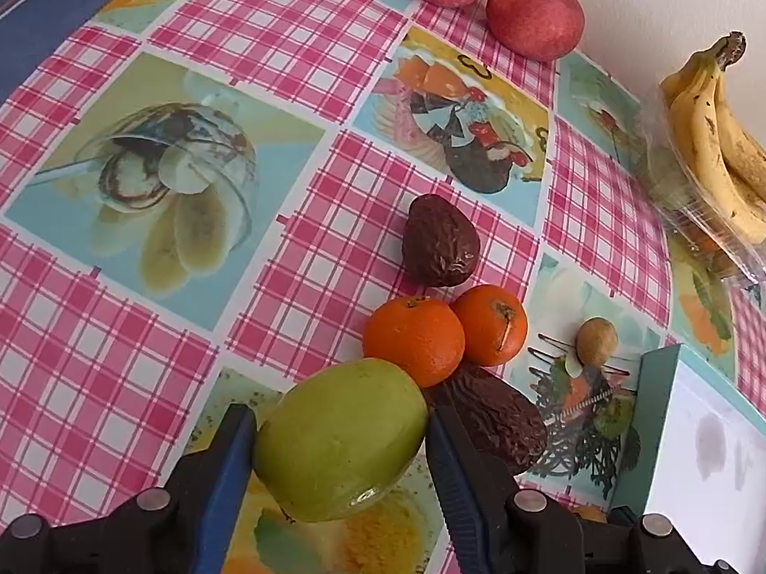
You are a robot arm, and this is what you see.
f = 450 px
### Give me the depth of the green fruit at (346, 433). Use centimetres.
Its depth is about 10.2 cm.

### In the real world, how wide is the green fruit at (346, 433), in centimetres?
Best guess: 4.6 cm.

